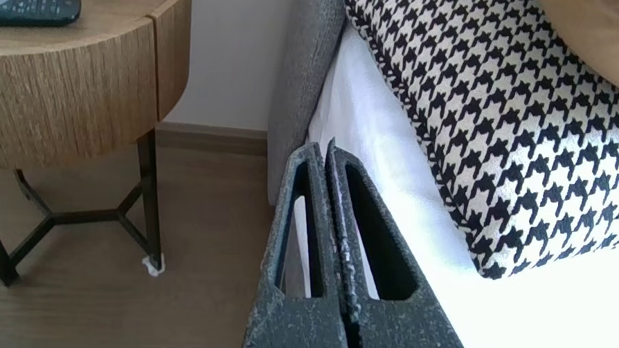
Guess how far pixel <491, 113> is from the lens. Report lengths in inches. 13 inches, roughly.
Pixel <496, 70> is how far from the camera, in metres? The camera is 0.34 metres from pixel <496, 70>.
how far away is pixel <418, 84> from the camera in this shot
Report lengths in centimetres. Somewhere near 36 centimetres.
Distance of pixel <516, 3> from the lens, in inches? 15 inches from the camera.
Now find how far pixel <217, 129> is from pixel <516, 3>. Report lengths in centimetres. Roughly 85 centimetres.
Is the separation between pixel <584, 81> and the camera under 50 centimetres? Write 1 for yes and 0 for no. 1
